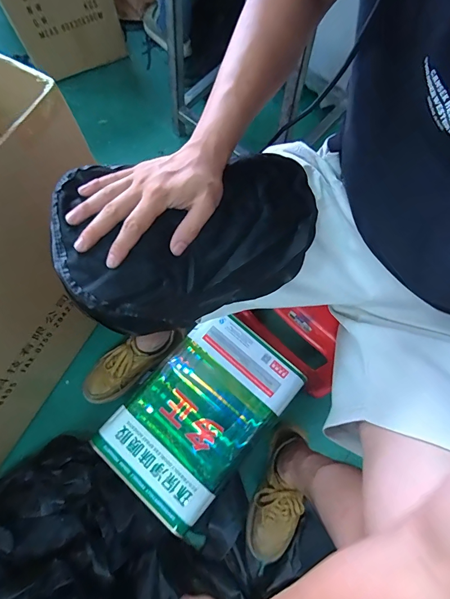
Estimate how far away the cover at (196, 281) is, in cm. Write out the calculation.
Endpoints: (51, 254), (315, 235)
True span ≈ 32.8 cm
Span in pixels = √((315 − 51)² + (254 − 235)²) = 265 px
Focal length ≈ 340 px
Distance from the camera = focal length × true span / span in pixels = 340 × 32.8 / 265 = 42.1 cm
